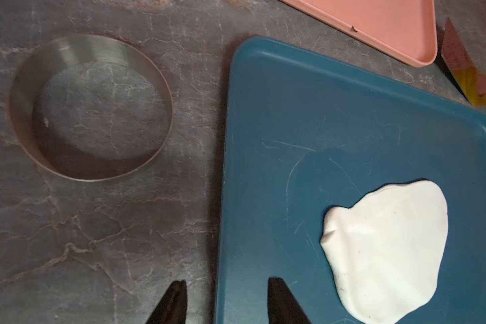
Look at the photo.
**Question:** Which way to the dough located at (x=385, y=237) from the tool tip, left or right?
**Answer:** Right

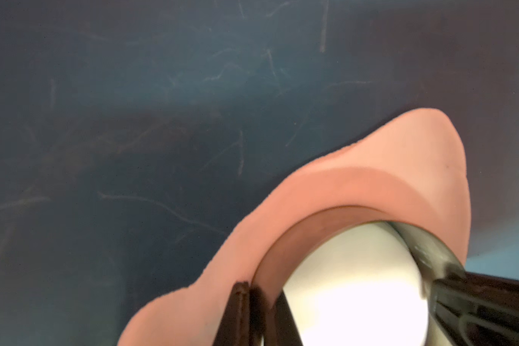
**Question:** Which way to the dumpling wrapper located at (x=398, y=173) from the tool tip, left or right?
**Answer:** Right

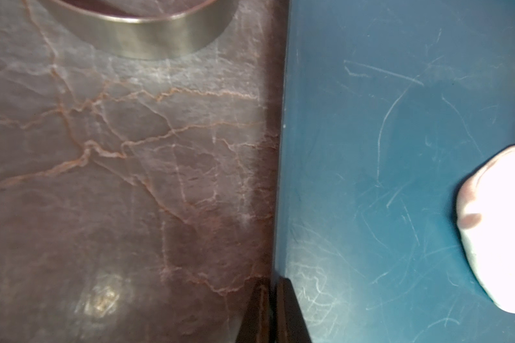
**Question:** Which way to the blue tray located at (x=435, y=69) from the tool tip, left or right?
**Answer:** Right

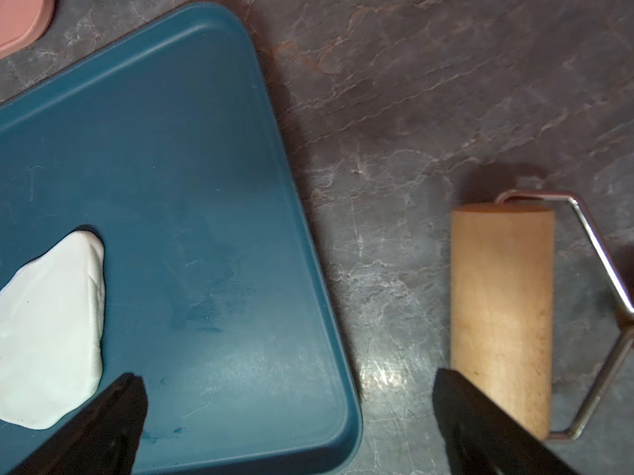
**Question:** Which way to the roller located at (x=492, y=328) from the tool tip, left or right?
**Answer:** Right

